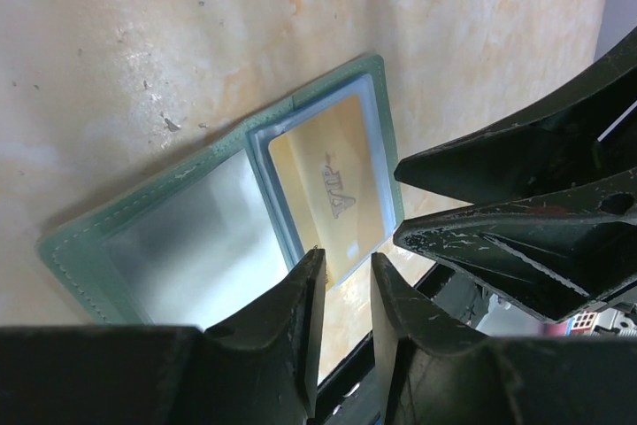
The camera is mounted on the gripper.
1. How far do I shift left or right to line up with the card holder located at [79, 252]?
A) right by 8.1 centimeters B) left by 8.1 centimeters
B
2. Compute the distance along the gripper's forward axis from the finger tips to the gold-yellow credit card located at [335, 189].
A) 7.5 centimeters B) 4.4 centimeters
B
